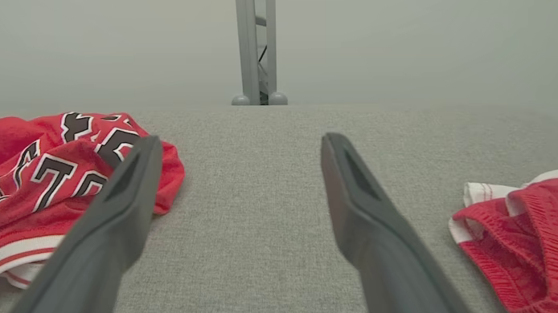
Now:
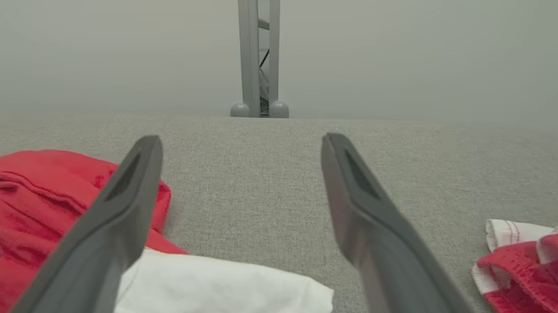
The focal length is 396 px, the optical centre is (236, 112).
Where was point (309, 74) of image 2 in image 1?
[305, 66]
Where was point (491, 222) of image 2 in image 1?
[468, 185]
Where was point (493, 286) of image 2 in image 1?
[467, 237]
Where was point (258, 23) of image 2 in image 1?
[255, 20]
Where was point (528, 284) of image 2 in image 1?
[496, 231]
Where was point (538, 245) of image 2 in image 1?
[507, 199]
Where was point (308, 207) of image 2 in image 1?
[304, 178]
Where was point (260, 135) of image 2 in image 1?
[259, 119]
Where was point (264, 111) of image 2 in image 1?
[264, 102]
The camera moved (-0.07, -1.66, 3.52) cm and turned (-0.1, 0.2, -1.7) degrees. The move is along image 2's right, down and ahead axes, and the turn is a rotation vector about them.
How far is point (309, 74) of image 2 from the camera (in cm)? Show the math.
Same point in image 1: (305, 66)
Lens distortion: small
Without the rotation = (305, 66) rotated by (0.1, -0.2, 1.7) degrees = (305, 67)
Parallax in y = 67 - 74 = -7 px, too small to triangulate
Estimated depth ~ 75.6 cm
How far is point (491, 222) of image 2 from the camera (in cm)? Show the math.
Same point in image 1: (468, 185)
Lens distortion: small
Without the rotation = (468, 185) rotated by (0.1, -0.2, 1.7) degrees = (464, 191)
Parallax in y = 191 - 222 = -31 px
Pixels from centre = 191 - 112 = 79 px
Depth = (focal length * move down - pixels from centre * move ahead) / parallax = (396 * (-1.66) - 79 * 3.52) / (-31) = (-657.36 - 278.08) / (-31) = -935.44 / (-31) = 30.2 cm
